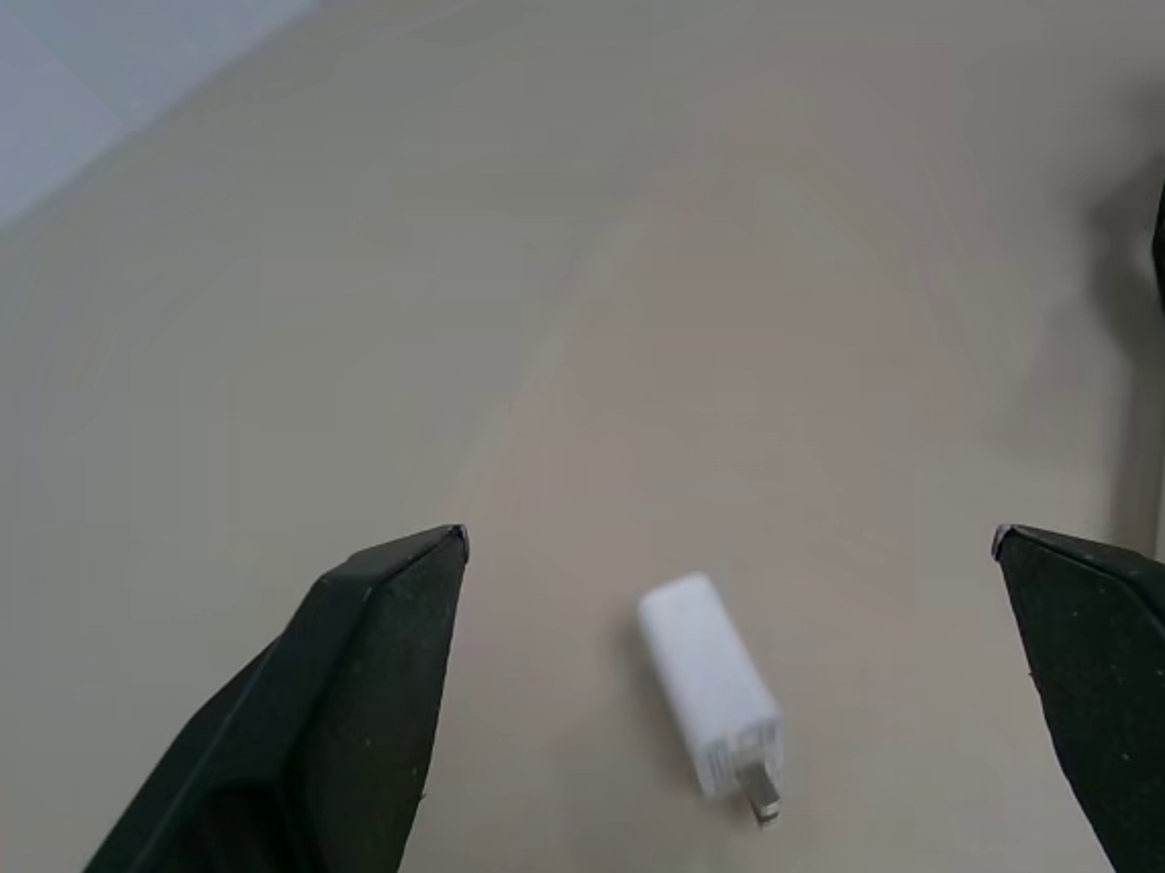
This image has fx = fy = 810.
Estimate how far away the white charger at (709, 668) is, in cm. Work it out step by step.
Physical span: about 6.5 cm
Edges: (676, 582), (768, 822)
Span in pixels = sqrt((768 - 676)^2 + (822 - 582)^2) = 257 px
Distance = focal length * physical span / span in pixels = 810 * 6.5 / 257 = 20.5 cm
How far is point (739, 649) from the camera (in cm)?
20.8
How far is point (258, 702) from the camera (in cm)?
6.3
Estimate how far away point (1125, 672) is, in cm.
7.6
